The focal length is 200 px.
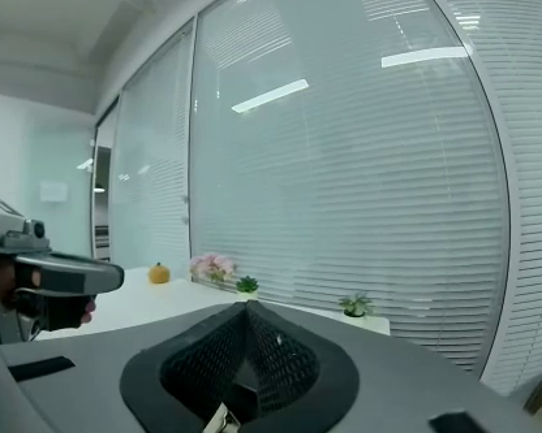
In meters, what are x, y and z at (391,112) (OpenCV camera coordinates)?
(0.321, -0.264, 0.444)

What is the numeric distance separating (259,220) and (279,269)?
0.172 metres

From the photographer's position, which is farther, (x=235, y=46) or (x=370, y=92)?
(x=235, y=46)

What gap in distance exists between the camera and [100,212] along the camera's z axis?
2.143 m

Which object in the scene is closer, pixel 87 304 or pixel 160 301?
pixel 87 304

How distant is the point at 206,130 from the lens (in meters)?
0.784

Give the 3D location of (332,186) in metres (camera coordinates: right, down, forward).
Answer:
(0.170, -0.081, 0.531)

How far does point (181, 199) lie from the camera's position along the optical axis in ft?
2.794

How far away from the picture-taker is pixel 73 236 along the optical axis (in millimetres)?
1776

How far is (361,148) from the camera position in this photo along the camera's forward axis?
0.490m

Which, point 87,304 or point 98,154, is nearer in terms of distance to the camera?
point 87,304

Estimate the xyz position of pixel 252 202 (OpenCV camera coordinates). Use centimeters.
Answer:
(-6.4, -4.9, 66.5)

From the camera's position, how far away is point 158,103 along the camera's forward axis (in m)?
1.038

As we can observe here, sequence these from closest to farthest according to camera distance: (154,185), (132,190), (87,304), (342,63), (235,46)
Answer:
(87,304) → (342,63) → (235,46) → (154,185) → (132,190)

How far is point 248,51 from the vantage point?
0.666 metres

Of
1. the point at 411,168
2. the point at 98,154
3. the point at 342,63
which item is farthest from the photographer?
the point at 98,154

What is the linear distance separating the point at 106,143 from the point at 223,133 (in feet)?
9.003

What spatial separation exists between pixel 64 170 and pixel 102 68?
6.083ft

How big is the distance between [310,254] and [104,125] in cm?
316.3

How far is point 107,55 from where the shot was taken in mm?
1807

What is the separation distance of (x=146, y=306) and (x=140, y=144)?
1.144 meters

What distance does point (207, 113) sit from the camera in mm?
782

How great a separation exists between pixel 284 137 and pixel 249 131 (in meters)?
0.148
